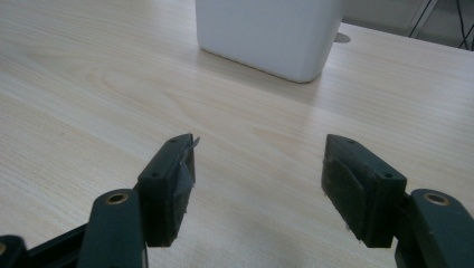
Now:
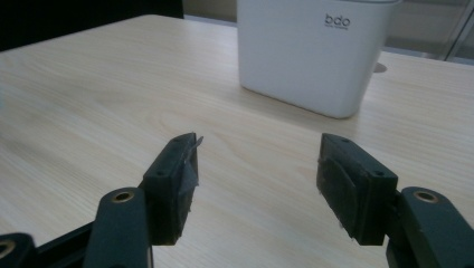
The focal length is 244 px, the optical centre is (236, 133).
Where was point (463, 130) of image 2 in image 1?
[415, 97]
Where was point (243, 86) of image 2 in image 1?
[202, 48]
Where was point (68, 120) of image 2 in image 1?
out of view
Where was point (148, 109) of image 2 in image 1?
[89, 67]
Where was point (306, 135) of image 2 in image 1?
[265, 97]
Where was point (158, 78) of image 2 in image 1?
[105, 35]
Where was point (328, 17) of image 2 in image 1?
out of view
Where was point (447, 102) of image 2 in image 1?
[403, 72]
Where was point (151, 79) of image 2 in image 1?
[96, 36]
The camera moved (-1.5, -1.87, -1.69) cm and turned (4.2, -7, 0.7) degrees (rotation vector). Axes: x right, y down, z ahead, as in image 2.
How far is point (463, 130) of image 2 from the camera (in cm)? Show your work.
Match in image 1: (415, 97)
Lens distortion: small
Without the rotation = (415, 97) rotated by (-4.2, 7, -0.7) degrees = (463, 110)
Parallax in y = 110 - 130 = -20 px
Pixels from centre = 110 - 133 = -23 px
Depth = (focal length · move down - pixels from centre · move ahead) / parallax = (244 · (-1.87) - (-23) · (-1.69)) / (-20) = (-456.28 - 38.87) / (-20) = -495.15 / (-20) = 24.8 cm
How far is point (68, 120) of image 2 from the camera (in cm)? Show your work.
Match in image 1: out of view, so can't triangulate
Depth by eye ≈ 25.8 cm
